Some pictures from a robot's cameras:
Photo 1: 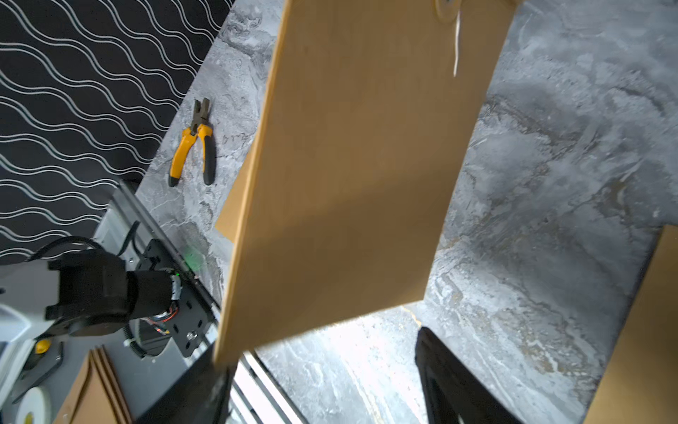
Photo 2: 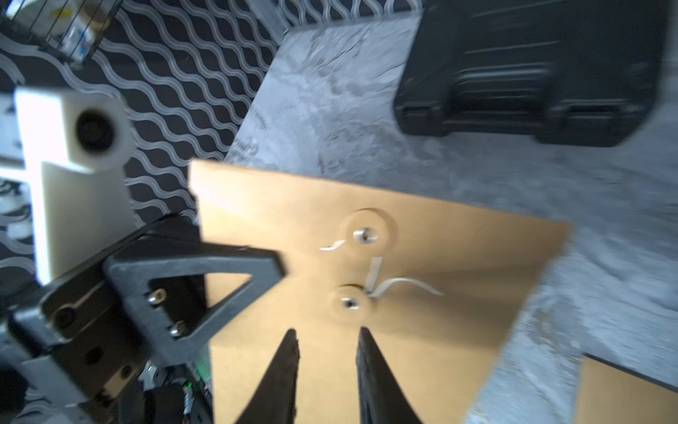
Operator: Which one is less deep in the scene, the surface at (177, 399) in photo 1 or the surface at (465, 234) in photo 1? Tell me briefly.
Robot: Pretty sure it's the surface at (177, 399) in photo 1.
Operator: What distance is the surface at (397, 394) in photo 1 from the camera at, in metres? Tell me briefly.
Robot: 0.233 m.
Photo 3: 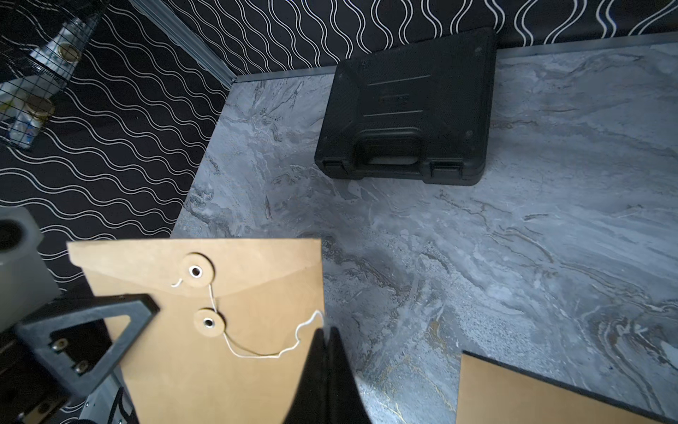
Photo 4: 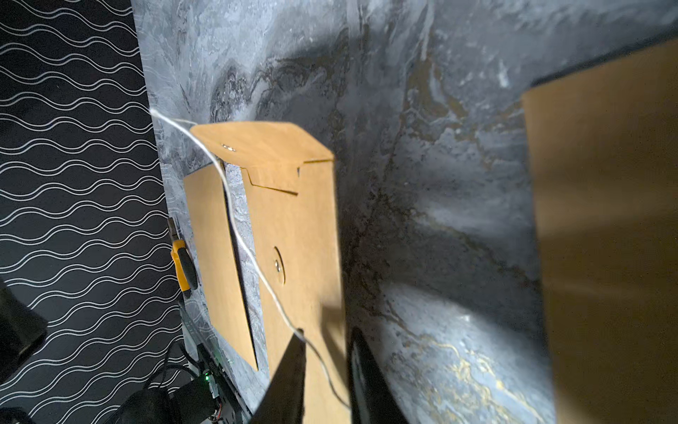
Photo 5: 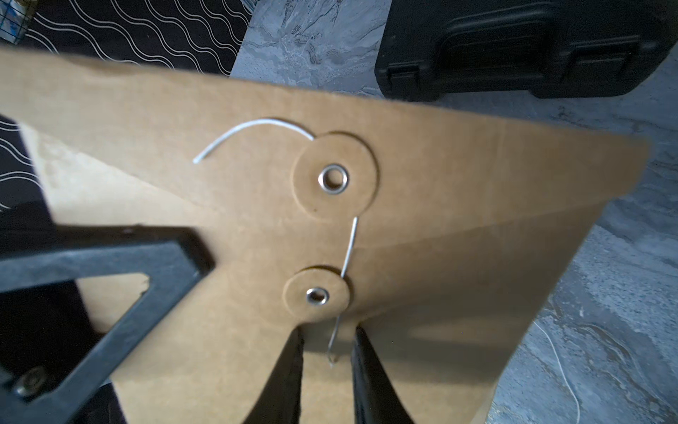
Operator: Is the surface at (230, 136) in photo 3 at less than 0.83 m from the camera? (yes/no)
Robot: Yes
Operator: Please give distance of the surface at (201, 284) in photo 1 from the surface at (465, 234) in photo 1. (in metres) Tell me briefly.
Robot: Around 0.374 m, point to point.
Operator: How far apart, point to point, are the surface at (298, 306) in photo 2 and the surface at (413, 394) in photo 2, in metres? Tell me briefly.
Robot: Roughly 0.088 m in a straight line.
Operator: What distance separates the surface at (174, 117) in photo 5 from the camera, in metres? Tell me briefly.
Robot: Looks like 0.060 m.
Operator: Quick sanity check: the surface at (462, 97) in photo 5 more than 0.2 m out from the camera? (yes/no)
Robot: Yes
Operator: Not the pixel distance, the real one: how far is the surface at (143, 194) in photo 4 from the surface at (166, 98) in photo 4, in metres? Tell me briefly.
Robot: About 0.297 m, straight-line.
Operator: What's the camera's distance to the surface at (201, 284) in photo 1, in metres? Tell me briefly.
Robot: About 0.374 m.
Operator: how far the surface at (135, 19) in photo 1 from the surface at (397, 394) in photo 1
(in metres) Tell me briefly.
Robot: About 0.682 m, straight-line.
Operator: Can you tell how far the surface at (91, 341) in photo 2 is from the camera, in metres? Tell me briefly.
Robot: Looks like 0.108 m.
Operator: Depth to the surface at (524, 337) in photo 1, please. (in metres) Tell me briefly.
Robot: 0.202 m from the camera.
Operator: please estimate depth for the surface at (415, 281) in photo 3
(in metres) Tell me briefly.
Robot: I'd say 0.322 m.
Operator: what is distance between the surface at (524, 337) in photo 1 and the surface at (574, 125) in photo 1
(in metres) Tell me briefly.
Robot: ~0.182 m
